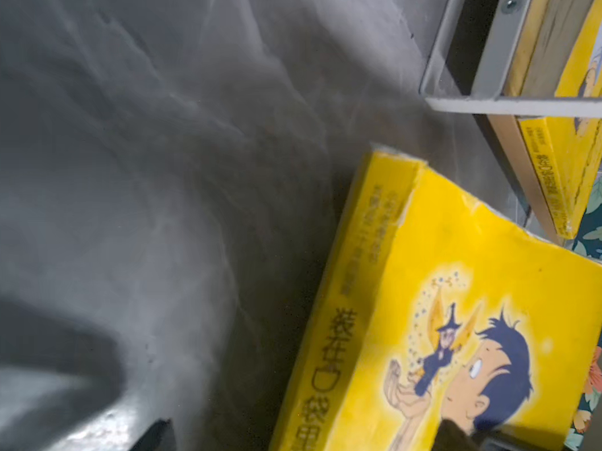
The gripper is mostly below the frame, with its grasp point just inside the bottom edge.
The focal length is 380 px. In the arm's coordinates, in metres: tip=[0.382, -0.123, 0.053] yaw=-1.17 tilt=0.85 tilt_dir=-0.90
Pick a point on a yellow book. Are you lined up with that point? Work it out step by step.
Yellow book: at (456, 319)
Going straight down, the gripper lands at: (207, 375)
Error right in the picture ≈ 0.065 m
Error up in the picture ≈ 0.012 m
Picture right, in the arm's axes = (cos(yaw), sin(yaw)) = (cos(-1.17), sin(-1.17)) = (0.390, -0.921)
Picture up, in the arm's axes = (-sin(yaw), cos(yaw)) = (0.921, 0.390)
Move = error right · picture right + error up · picture up = 0.065 · (0.390, -0.921) + 0.012 · (0.921, 0.390) = (0.036, -0.055) m
Goal = tip + move = (0.382, -0.123) + (0.036, -0.055) = (0.418, -0.178) m
Distance to move = √(0.036² + (-0.055)²) = 0.066 m
Lined up (within 0.02 m)? 0.066 ≥ 0.02, so no
